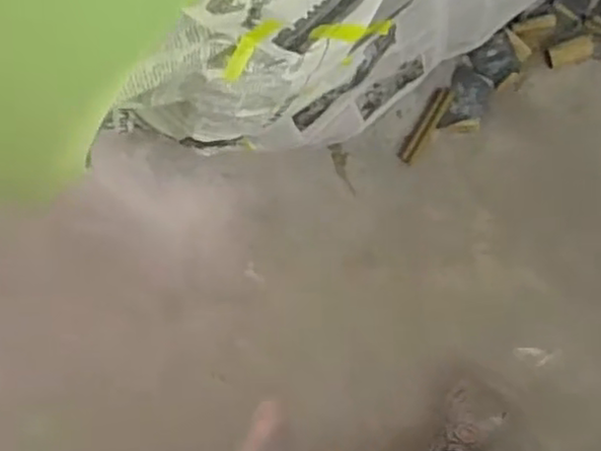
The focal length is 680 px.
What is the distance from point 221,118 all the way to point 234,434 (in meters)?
0.761

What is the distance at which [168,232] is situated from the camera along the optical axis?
124.6 centimetres

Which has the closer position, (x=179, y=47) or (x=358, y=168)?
(x=179, y=47)

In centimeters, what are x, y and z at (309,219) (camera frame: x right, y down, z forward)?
(1.8, -1.0, 120.9)

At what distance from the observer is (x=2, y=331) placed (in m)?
1.344

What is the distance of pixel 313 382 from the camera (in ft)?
4.080

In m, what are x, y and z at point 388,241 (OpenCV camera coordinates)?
(0.159, 0.030, 1.208)

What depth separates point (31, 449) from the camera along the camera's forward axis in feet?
4.428

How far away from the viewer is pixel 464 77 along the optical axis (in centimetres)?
117.7

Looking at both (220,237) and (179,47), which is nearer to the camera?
(179,47)

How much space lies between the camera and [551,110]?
1163 millimetres

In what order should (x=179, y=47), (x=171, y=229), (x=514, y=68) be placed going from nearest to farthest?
(x=179, y=47) < (x=514, y=68) < (x=171, y=229)

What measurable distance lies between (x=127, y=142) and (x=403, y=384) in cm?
66.3

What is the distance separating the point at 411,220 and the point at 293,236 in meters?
0.213

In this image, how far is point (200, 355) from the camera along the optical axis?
1.277 metres

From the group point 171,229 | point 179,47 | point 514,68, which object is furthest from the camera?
point 171,229

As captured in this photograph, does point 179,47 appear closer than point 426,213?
Yes

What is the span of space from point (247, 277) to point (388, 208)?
28.4 centimetres

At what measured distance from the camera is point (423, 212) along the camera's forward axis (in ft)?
3.926

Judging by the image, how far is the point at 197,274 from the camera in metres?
1.254

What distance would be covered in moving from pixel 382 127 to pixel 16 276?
0.741 m

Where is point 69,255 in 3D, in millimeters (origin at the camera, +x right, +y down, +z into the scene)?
(-426, 58, 1274)

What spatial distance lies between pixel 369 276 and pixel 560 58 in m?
0.491
